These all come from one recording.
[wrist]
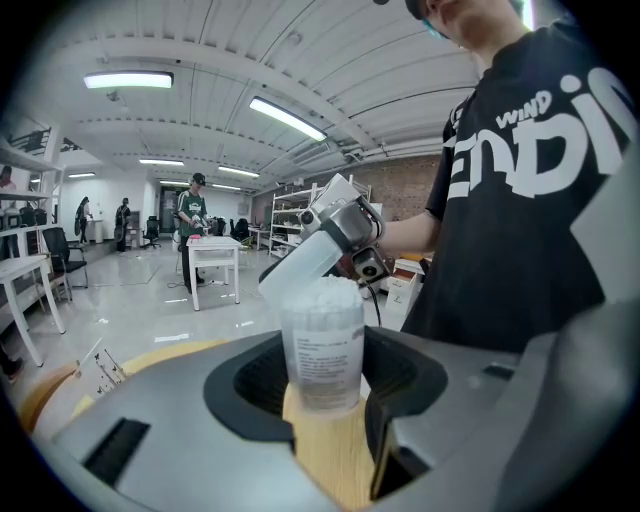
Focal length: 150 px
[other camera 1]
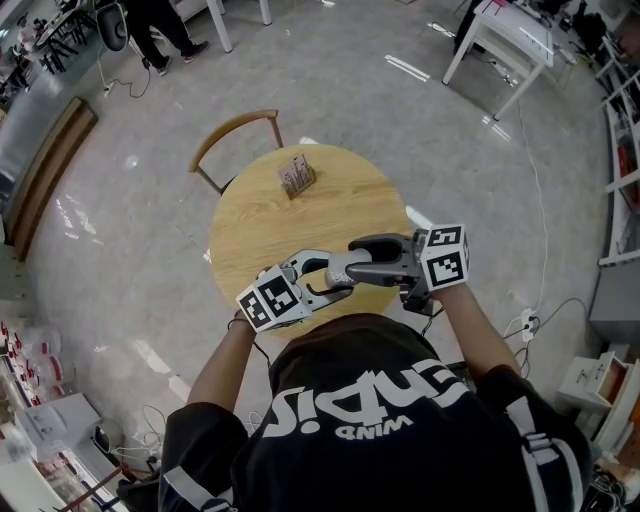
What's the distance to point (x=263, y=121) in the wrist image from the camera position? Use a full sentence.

The z-distance from the camera to point (x=263, y=121) in the wrist image is 2.09 m.

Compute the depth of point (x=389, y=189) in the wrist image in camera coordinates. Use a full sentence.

The scene depth at point (x=389, y=189) in the wrist image is 2.56 m.

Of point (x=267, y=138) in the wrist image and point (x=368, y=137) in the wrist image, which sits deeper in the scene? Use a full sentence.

For point (x=267, y=138) in the wrist image versus point (x=368, y=137) in the wrist image, the deeper object is point (x=267, y=138) in the wrist image.

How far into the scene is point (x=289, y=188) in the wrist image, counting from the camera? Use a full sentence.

Measured from the camera, point (x=289, y=188) in the wrist image is 4.05 m away.

